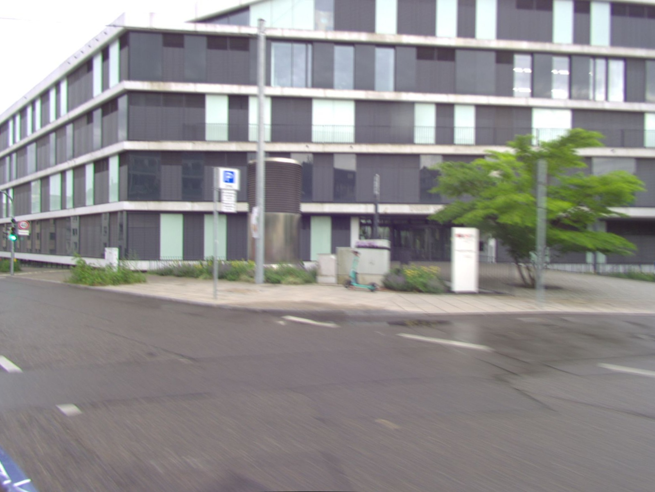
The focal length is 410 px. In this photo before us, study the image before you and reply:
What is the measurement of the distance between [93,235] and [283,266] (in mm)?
18243

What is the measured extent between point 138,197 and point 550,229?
2213 centimetres

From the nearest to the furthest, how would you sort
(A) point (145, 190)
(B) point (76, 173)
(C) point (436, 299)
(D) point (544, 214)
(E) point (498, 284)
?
1. (C) point (436, 299)
2. (D) point (544, 214)
3. (E) point (498, 284)
4. (A) point (145, 190)
5. (B) point (76, 173)

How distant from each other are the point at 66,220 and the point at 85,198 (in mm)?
4504

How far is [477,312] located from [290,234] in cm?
1061

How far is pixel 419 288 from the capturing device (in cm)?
1290

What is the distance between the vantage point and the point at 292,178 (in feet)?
62.2

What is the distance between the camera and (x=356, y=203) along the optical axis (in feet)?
83.7

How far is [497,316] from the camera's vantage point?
31.4 ft

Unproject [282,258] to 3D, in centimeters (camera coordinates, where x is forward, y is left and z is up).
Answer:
(1861, 206, -56)

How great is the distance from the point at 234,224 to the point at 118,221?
24.2 ft

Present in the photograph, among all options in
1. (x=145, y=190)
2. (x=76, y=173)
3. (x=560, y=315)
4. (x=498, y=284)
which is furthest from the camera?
(x=76, y=173)

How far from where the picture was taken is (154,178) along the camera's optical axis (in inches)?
983

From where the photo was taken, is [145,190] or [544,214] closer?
[544,214]

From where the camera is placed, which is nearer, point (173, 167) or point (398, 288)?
point (398, 288)

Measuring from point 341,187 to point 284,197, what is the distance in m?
7.48

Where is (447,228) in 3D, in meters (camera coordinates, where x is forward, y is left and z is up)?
(29.84, -8.61, 1.20)

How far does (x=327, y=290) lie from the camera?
43.5 ft

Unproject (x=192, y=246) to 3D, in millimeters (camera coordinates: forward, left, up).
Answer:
(25325, 8514, -17)

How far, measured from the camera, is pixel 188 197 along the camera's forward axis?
25.0m

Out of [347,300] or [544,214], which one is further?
[544,214]

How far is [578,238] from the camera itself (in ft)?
41.7

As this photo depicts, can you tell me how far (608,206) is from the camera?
15.3 metres
